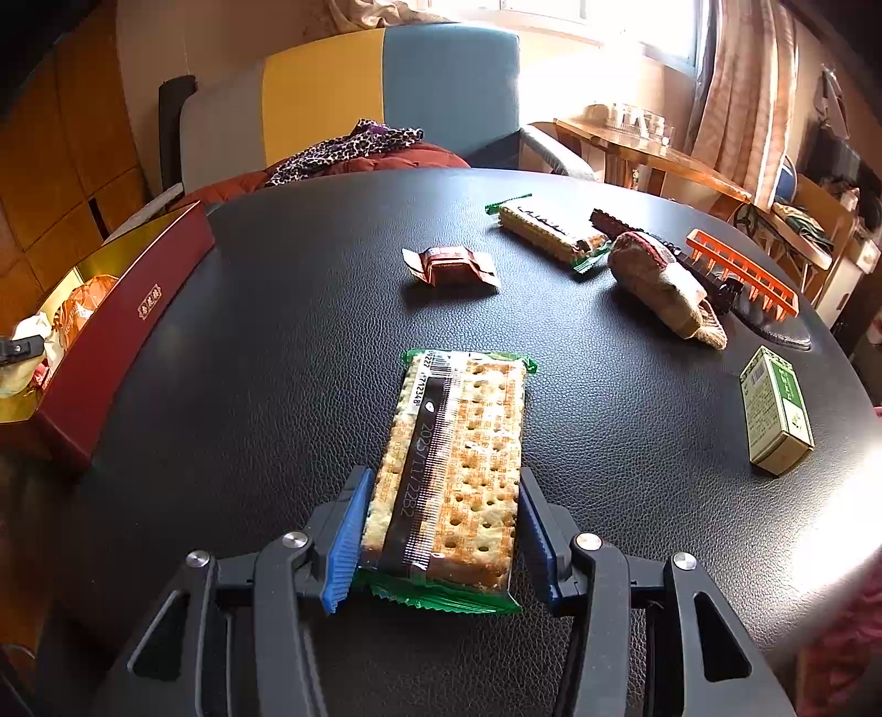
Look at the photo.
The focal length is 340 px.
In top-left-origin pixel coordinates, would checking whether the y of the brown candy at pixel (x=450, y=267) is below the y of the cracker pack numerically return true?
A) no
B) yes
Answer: B) yes
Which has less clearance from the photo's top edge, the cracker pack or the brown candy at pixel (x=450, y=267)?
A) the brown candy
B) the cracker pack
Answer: A) the brown candy
